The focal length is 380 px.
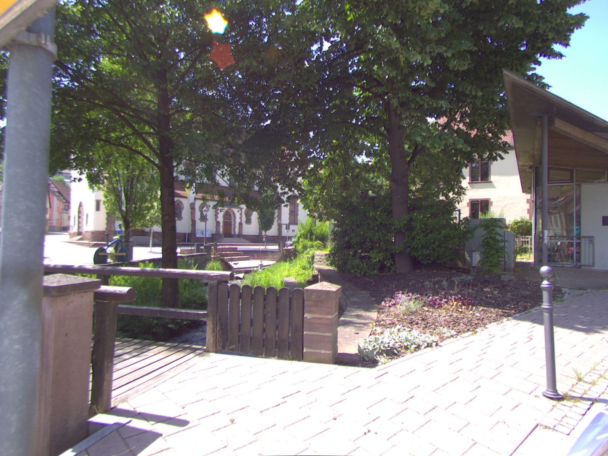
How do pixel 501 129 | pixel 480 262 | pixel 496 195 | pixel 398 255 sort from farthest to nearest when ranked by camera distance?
pixel 496 195 > pixel 501 129 > pixel 398 255 > pixel 480 262

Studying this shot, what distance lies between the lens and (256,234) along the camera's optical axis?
6505cm

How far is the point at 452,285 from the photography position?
28.1 feet

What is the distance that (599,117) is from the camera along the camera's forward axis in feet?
29.5

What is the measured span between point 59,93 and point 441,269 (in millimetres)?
10954

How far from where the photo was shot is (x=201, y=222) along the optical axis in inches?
2270

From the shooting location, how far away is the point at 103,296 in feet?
36.1

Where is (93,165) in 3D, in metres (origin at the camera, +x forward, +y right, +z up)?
(14.16, -7.85, 2.23)

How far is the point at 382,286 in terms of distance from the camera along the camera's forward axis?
925 cm

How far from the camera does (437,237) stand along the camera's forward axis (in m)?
10.5

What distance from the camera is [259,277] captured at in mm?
17925

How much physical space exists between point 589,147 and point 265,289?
12552mm

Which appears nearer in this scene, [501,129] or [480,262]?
[480,262]

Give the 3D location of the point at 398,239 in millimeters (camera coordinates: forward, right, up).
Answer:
(11338, 2855, -343)

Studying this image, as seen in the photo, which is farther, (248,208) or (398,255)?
(248,208)

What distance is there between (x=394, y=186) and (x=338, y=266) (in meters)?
4.35

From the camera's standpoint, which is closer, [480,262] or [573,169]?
[480,262]

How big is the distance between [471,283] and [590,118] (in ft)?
16.0

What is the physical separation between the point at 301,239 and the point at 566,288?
13472 mm

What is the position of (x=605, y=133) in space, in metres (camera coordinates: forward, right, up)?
(10.01, 8.10, 2.46)

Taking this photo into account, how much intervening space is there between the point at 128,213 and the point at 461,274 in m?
19.7

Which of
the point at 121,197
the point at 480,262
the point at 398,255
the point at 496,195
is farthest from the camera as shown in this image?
the point at 496,195

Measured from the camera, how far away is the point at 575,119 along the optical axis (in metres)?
9.32
